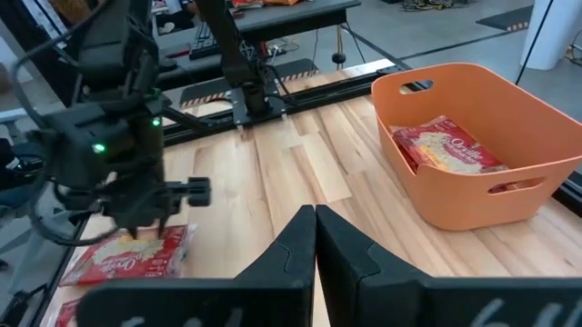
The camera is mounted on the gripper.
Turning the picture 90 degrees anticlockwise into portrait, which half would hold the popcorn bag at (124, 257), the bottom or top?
bottom
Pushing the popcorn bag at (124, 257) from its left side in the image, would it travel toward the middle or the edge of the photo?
the middle
